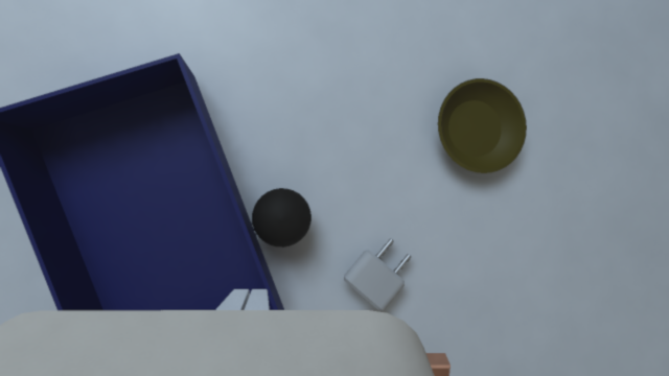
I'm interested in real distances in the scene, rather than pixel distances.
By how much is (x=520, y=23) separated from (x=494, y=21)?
0.078 ft

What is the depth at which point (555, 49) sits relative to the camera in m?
0.337

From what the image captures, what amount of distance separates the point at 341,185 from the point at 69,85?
0.702 feet

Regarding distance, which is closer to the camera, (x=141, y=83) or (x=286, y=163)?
(x=141, y=83)

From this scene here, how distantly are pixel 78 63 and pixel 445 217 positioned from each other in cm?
30.6

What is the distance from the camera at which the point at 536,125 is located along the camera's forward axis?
1.090 ft

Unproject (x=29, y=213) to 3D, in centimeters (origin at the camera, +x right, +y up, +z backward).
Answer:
(-18.8, -1.6, -23.3)

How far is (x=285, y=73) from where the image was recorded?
0.988 feet

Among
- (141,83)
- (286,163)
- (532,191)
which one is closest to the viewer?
(141,83)

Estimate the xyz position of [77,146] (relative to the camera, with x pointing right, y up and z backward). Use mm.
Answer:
(-185, 30, -274)

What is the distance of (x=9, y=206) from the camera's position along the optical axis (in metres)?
0.269

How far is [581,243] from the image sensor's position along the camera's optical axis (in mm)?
335

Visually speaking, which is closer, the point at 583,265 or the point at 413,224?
the point at 413,224

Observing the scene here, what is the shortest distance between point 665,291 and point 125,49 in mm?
503

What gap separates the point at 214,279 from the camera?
285mm

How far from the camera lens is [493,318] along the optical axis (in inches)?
12.62

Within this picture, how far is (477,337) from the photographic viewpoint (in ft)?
1.042
